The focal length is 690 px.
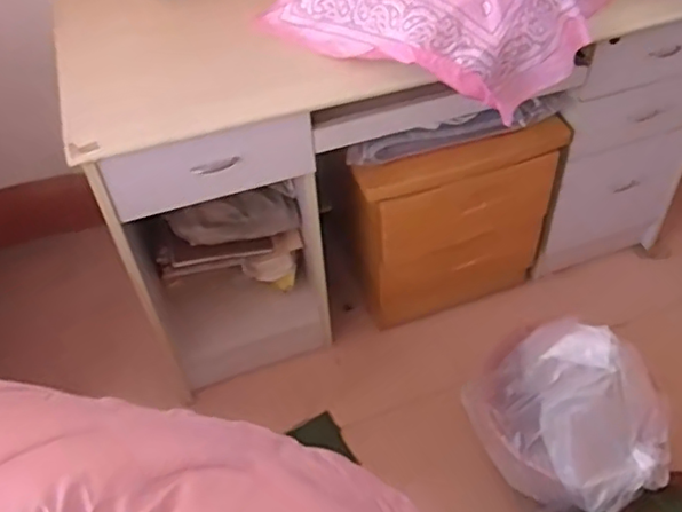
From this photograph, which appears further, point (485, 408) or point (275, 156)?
point (485, 408)

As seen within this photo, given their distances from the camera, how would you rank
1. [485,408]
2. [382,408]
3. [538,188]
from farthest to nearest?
[382,408]
[538,188]
[485,408]

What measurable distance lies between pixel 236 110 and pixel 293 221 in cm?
37.4

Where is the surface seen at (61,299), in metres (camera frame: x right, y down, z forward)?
(-0.740, 0.108, 1.930)

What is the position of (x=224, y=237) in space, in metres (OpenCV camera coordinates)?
(-0.215, -0.038, 1.316)

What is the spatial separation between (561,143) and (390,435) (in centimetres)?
68.4

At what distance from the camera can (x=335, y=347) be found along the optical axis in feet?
5.309

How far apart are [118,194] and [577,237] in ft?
3.370

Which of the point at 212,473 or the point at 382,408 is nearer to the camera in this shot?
the point at 212,473

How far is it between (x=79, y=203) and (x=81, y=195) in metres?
0.027

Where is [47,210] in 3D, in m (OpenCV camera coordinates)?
(-0.747, -0.124, 1.833)

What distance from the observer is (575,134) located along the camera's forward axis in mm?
1308

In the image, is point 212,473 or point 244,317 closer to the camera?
point 212,473

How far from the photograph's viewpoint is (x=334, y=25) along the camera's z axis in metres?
1.072

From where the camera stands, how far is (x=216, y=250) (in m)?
1.376

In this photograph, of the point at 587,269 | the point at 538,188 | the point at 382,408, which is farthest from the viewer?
the point at 587,269

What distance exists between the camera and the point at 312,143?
3.587 ft

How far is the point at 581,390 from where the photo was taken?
1117mm

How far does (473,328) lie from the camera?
1540 millimetres

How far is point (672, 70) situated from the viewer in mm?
1231

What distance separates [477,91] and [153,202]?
1.727 feet

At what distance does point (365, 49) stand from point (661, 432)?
797 mm

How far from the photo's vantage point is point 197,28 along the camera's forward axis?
1.145m
